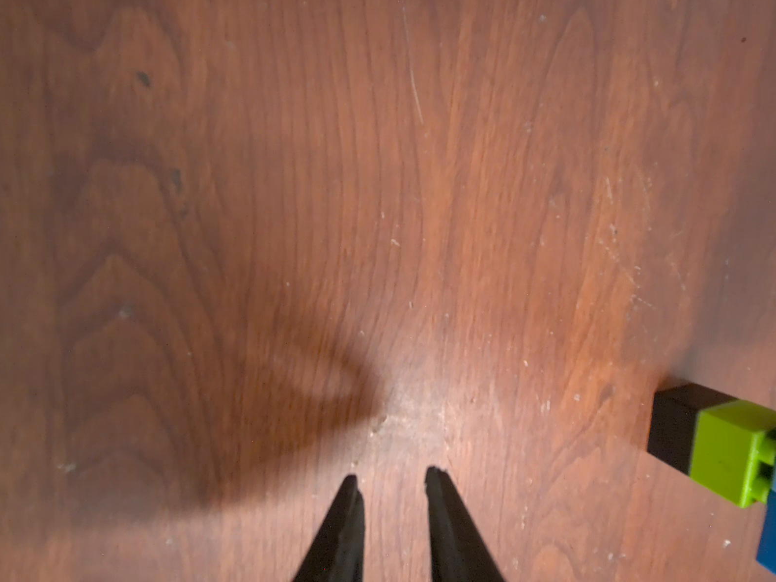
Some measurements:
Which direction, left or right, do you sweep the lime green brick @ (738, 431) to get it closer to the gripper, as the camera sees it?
Left
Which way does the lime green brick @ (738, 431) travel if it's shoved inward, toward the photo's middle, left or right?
Left
